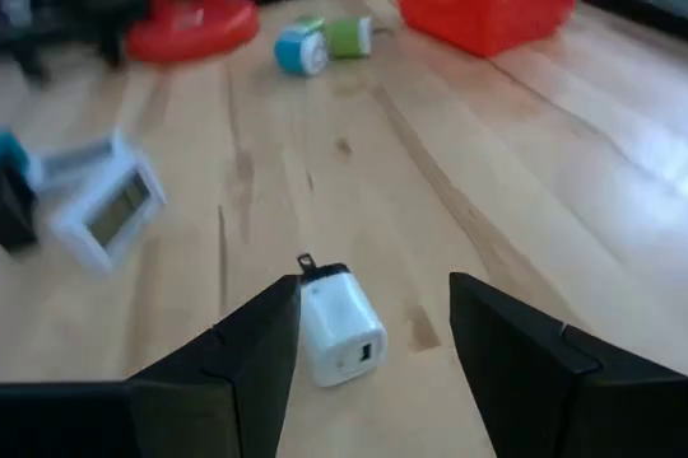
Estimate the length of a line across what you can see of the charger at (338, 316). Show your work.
True span: about 4.3 cm
Edge pixels: (324, 266), (356, 376)
Apparent span = sqrt((356 - 324)^2 + (376 - 266)^2) = 115 px
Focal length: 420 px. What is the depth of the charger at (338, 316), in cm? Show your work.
Depth = focal length * true span / apparent span = 420 * 4.3 / 115 = 15.7 cm
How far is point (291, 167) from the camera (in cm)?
26.6
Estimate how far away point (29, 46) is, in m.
0.505
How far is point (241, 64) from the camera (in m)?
0.401
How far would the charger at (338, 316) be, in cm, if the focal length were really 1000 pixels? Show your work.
Depth = focal length * true span / apparent span = 1000 * 4.3 / 115 = 37.4 cm
